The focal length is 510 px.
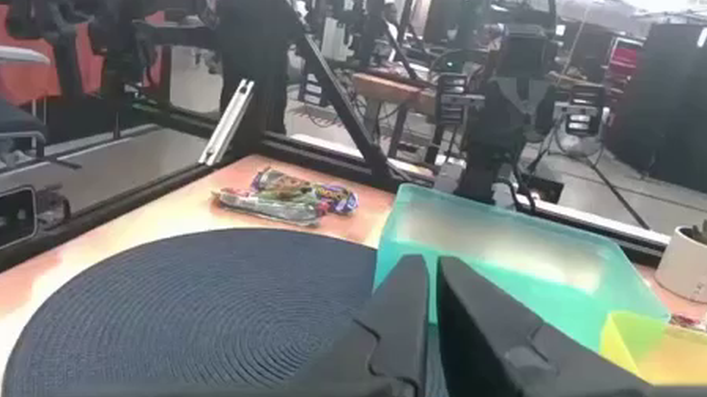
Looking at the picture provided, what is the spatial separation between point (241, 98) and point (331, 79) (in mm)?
136

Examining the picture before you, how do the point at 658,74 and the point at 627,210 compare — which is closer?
the point at 627,210

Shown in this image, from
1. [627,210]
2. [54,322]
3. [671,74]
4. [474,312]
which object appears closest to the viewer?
[474,312]

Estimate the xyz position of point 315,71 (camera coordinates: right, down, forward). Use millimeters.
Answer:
(-55, -188, 760)

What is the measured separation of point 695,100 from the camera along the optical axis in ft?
16.058

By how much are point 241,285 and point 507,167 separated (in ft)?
1.484

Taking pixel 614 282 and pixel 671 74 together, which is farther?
pixel 671 74

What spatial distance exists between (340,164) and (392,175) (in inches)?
3.29

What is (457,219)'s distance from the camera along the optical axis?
596 mm

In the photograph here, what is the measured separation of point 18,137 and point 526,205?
6.215 feet

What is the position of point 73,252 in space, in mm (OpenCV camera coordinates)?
(-237, 46, 441)

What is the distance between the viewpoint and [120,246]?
0.469 metres

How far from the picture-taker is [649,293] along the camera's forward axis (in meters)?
0.443

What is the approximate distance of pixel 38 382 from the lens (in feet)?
0.990

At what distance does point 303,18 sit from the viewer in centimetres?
75.0

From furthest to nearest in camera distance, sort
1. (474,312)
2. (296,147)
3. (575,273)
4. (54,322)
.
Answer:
(296,147) → (575,273) → (54,322) → (474,312)

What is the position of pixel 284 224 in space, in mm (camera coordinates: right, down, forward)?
(-78, 30, 584)

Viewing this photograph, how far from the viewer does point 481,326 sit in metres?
0.075

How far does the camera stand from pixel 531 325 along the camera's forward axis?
0.074 m

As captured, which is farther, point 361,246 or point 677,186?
point 677,186

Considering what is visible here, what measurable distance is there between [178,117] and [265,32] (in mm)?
220

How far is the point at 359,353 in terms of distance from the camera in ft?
0.217

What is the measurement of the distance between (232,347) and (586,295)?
1.300 ft
